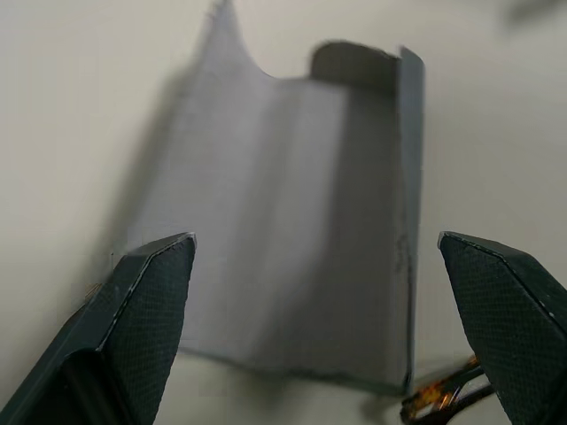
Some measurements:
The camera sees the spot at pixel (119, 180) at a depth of 16.0 centimetres.
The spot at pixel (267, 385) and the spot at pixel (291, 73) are 15.6 centimetres apart.
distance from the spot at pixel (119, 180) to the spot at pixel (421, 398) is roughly 15.3 centimetres
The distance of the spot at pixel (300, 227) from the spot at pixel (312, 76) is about 9.1 centimetres.
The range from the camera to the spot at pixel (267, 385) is 12.1 centimetres.
